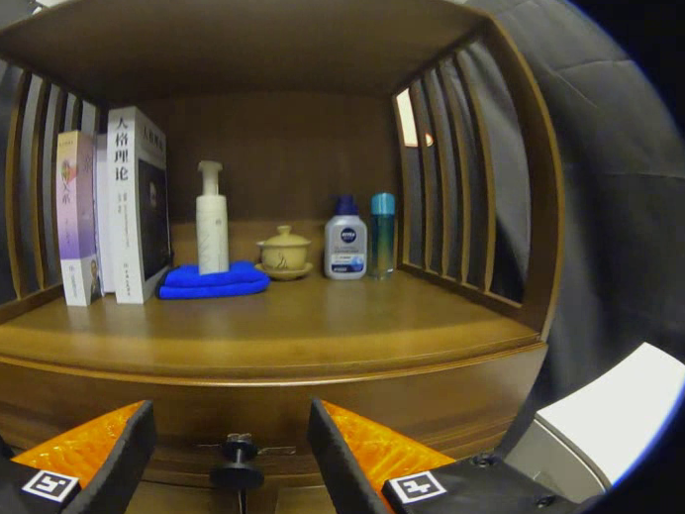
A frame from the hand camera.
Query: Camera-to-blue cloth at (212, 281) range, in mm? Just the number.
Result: 354
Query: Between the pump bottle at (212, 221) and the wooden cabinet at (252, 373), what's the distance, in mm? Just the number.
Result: 282
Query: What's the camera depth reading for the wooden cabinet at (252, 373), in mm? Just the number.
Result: 191
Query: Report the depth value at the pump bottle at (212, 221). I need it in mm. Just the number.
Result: 404
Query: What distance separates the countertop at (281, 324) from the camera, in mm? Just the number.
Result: 276
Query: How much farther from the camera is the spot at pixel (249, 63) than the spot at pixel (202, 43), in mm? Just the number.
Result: 86
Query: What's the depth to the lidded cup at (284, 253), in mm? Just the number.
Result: 437
